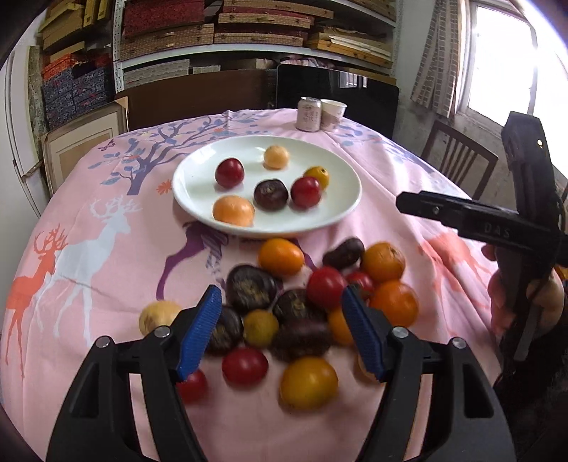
**Quick one: depth of the drink can @ (308,113)? Answer in a sentence.**
That's 19.8in.

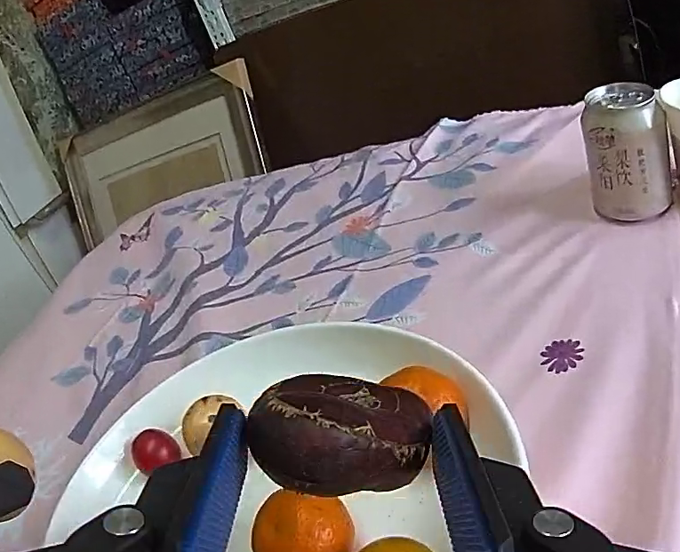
**Quick one: depth of the drink can @ (625,162)? Answer in a sentence.**
That's 13.2in.

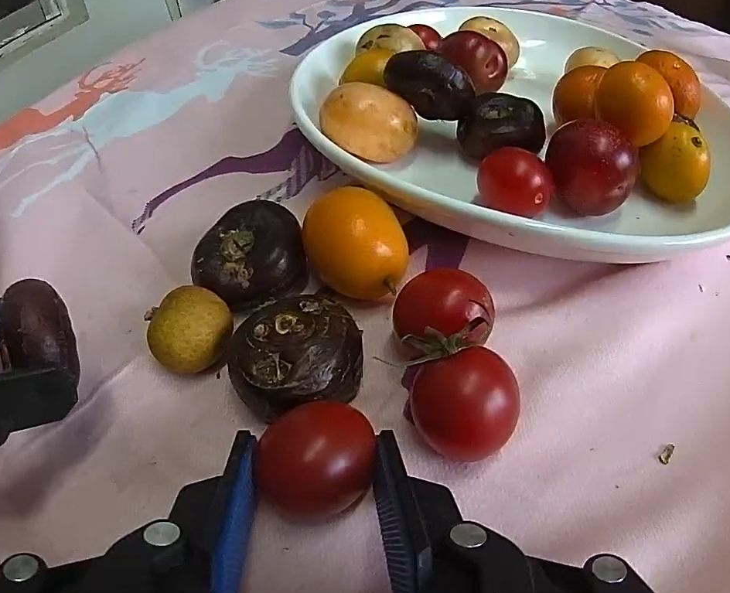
**Quick one: depth of the small yellow-green fruit @ (188,328)? Answer in a sentence.**
That's 5.6in.

